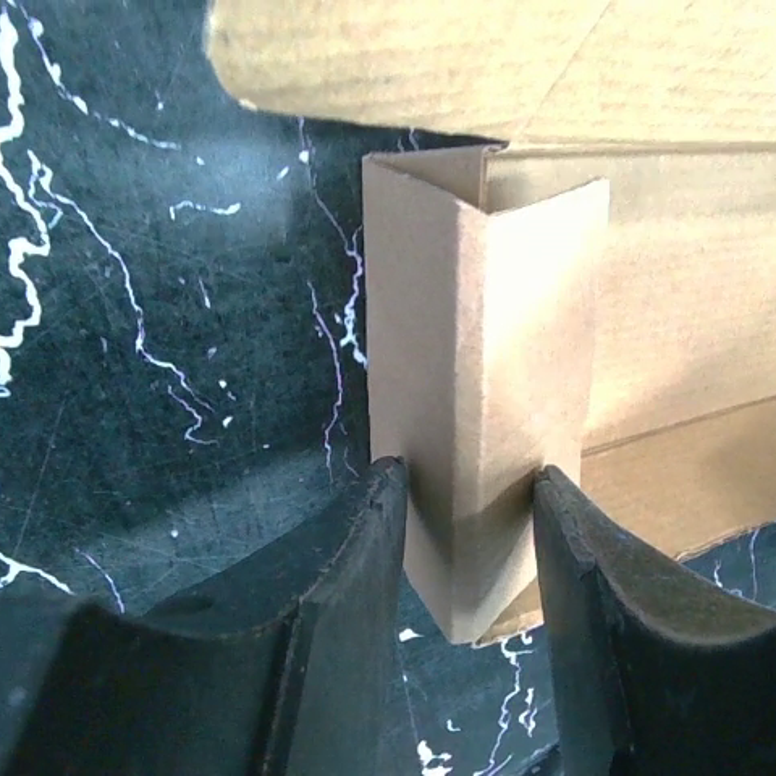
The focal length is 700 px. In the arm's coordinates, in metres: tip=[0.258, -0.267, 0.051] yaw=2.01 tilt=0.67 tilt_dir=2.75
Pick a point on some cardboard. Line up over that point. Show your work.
Cardboard: at (629, 332)
Going straight down, the gripper lands at: (466, 477)
Offset right in the image ≈ 0.071 m
Offset up in the image ≈ 0.010 m
Image right, in the arm's axes = (cos(yaw), sin(yaw)) = (cos(2.01), sin(2.01)) = (-0.425, 0.905)
Image up, in the arm's axes = (-sin(yaw), cos(yaw)) = (-0.905, -0.425)
Move = offset right × image right + offset up × image up = 0.071 × (-0.425, 0.905) + 0.010 × (-0.905, -0.425) = (-0.039, 0.060) m
Goal = tip + move = (0.258, -0.267) + (-0.039, 0.060) = (0.219, -0.207) m
Length of the move = √((-0.039)² + 0.060²) = 0.072 m
Lined up already (within 0.02 m)? 0.072 ≥ 0.02, so no
